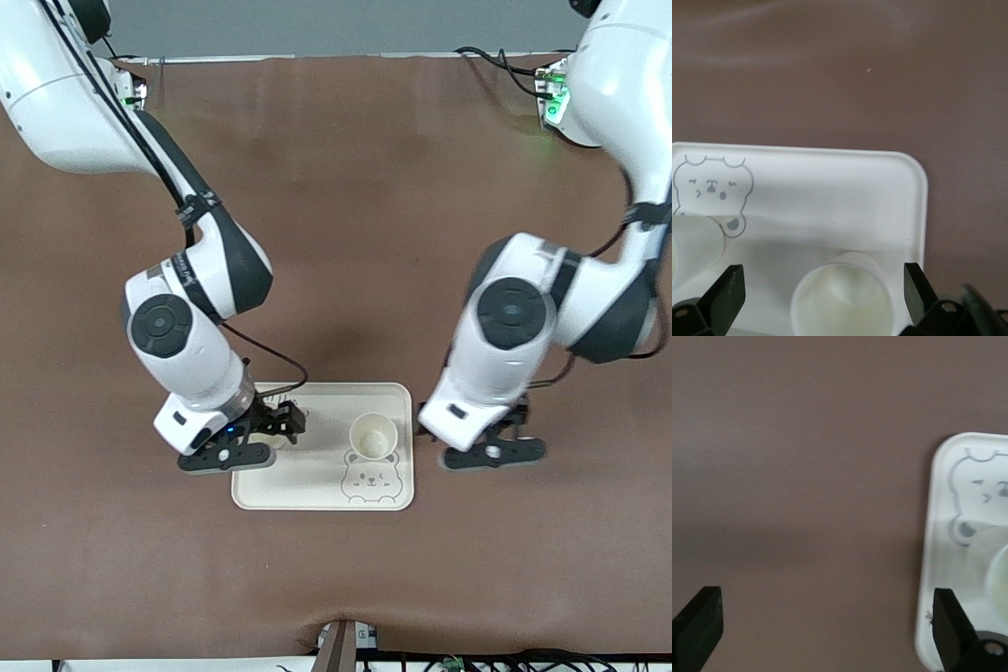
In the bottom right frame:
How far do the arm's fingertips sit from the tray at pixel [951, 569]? Approximately 195 mm
